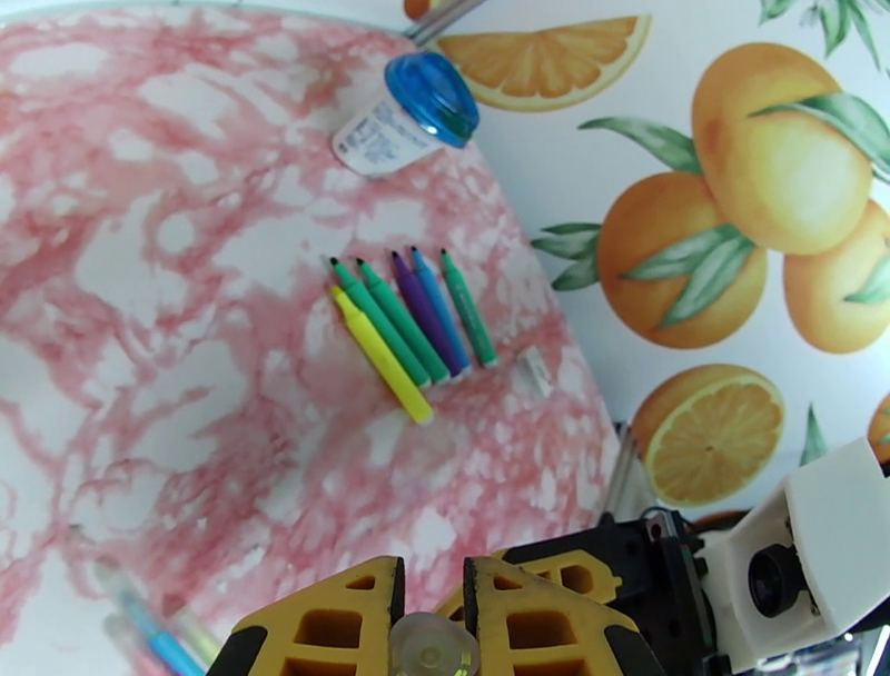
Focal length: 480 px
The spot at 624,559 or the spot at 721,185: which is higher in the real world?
The spot at 721,185.
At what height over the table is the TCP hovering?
18.2 cm.
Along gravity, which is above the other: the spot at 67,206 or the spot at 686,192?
The spot at 686,192.
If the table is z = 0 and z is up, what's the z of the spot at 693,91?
31.3 cm.
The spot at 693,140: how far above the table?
27.7 cm.
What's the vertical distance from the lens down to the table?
24.9 cm.
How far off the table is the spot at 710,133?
30.6 cm.
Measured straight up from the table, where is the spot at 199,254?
0.0 cm.
